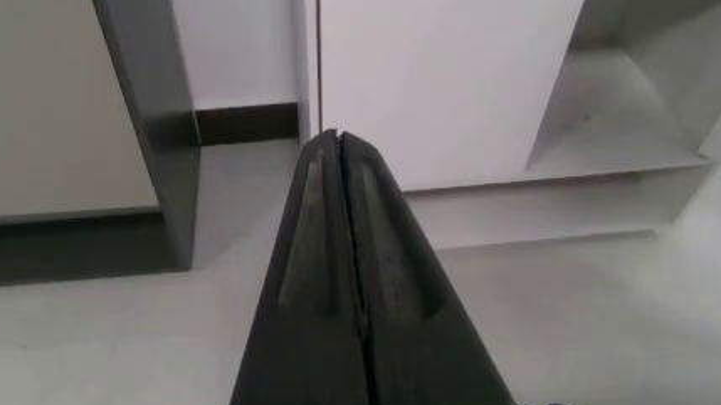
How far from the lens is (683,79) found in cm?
65.1

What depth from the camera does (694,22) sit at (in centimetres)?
62.4

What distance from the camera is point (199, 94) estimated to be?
73.3cm

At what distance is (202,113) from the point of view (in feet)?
2.490

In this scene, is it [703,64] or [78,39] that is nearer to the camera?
[78,39]

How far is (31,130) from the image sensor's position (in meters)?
0.459

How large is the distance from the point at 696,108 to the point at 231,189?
22.03 inches

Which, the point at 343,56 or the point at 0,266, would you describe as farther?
the point at 0,266

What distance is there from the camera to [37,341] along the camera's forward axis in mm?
577

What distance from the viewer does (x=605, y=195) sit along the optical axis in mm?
733

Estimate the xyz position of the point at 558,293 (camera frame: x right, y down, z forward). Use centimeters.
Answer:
(22.4, 10.3, 66.4)

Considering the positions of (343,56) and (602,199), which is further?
(602,199)

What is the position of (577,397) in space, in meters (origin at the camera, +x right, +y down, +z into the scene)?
(0.212, 0.192, 0.581)

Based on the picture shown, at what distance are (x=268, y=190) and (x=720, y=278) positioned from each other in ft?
1.822

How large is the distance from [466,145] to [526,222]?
19.0cm

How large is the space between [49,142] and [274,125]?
14.46 inches

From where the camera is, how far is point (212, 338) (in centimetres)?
59.6

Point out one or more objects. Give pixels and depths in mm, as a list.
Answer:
- floor [10, 352]: 566 mm
